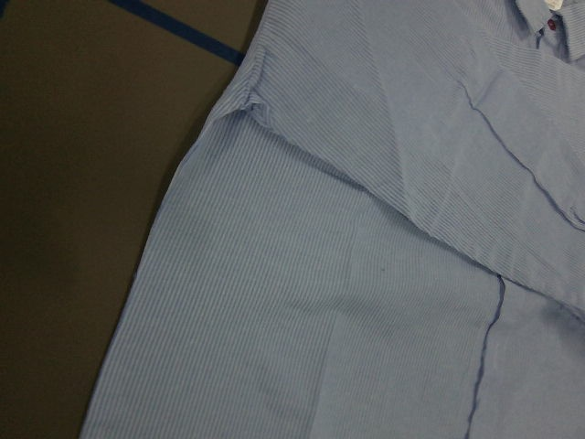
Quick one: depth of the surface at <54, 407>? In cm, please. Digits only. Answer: 21.9
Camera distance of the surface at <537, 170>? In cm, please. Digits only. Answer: 37.4
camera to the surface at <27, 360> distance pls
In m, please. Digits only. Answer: 0.216
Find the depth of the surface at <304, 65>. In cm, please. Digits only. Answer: 28.8
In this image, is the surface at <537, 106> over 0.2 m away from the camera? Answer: yes
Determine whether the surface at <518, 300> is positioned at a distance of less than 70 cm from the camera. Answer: yes
